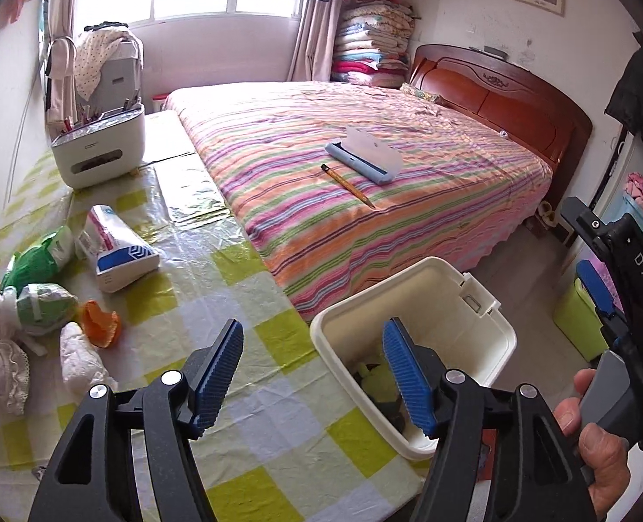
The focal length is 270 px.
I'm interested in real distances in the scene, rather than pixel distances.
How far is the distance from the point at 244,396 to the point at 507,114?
7.436 feet

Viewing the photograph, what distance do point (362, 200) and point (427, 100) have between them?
1.912 m

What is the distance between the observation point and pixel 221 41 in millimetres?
1778

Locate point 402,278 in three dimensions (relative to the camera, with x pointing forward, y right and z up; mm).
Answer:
(308, 96, -21)

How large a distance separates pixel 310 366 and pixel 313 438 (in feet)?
0.212

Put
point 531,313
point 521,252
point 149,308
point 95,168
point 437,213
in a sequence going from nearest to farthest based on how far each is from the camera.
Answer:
point 149,308 < point 95,168 < point 437,213 < point 531,313 < point 521,252

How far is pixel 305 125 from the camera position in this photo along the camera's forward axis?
0.671 metres

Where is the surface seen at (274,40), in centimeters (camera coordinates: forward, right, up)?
(202.7, -45.6, 224.4)

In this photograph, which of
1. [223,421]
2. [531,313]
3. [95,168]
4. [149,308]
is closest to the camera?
[223,421]

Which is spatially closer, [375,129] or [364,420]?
[364,420]

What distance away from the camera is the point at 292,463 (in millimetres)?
157

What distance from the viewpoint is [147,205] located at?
1.147 ft

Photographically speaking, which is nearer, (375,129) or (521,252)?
(375,129)

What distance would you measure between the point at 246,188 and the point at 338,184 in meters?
0.155

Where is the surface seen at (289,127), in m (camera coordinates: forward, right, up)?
(0.650, -0.084, 0.356)

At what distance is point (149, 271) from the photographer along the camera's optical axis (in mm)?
259

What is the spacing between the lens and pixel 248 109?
75.5cm

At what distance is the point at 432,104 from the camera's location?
1.637 metres

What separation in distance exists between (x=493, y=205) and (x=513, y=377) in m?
0.612

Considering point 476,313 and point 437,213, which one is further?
point 437,213

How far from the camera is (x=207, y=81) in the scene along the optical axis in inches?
78.40

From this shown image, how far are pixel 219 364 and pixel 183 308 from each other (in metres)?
0.185

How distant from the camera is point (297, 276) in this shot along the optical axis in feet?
1.101
